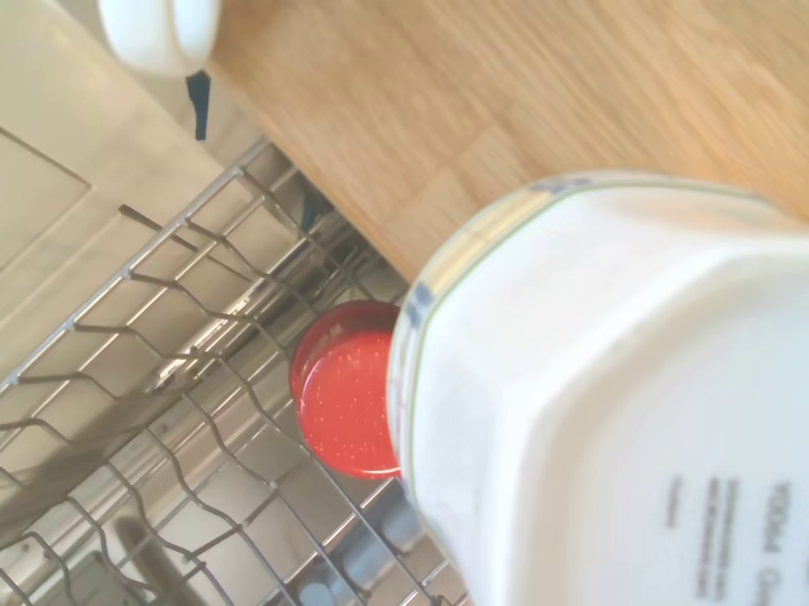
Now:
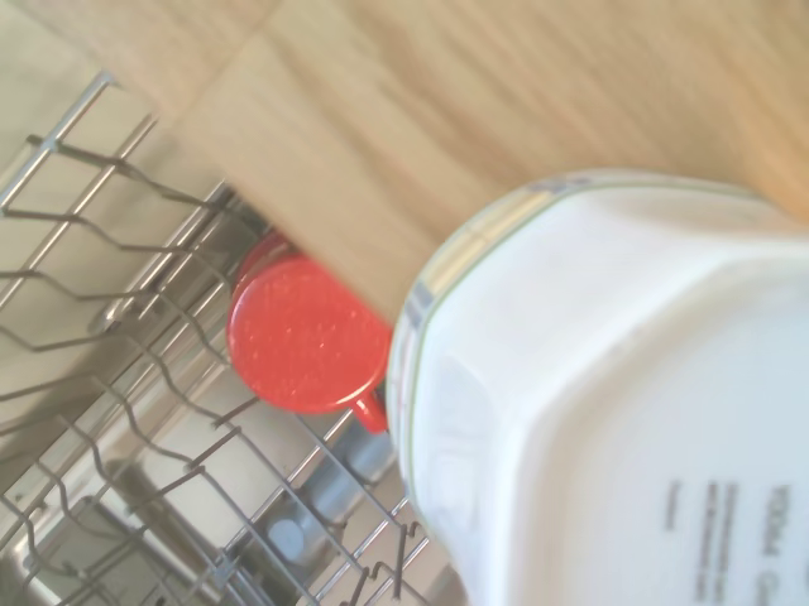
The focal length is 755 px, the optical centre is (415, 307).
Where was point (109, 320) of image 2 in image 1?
[162, 377]
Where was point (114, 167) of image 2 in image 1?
[215, 243]
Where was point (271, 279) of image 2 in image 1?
[344, 352]
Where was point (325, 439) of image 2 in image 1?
[361, 507]
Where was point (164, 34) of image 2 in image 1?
[373, 160]
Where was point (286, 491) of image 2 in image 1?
[320, 555]
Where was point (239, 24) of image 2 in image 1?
[431, 157]
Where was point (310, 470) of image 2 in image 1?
[344, 535]
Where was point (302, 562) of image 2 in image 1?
out of view
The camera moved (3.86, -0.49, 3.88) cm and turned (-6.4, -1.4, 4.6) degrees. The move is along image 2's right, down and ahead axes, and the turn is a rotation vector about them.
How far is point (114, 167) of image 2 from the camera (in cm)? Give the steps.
Match in image 1: (215, 243)
Lens distortion: small
Corrected for the turn = (215, 243) rotated by (6.4, 1.4, -4.6) degrees = (224, 173)
Disparity in x = 224 - 114 = 110 px
Pixels from centre = 224 - 415 = -191 px
Depth = (focal length * move right - pixels from centre * move ahead) / disparity = (755 * 3.86 - (-191) * 3.88) / 110 = (2914.3 - (-741.08)) / 110 = 3655.38 / 110 = 33.2 cm
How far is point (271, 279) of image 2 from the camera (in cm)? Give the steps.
Match in image 1: (344, 352)
Lens distortion: small
Corrected for the turn = (344, 352) rotated by (6.4, 1.4, -4.6) degrees = (363, 272)
Disparity in x = 363 - 271 = 92 px
Pixels from centre = 363 - 415 = -52 px
Depth = (focal length * move right - pixels from centre * move ahead) / disparity = (755 * 3.86 - (-52) * 3.88) / 92 = (2914.3 - (-201.76)) / 92 = 3116.06 / 92 = 33.9 cm
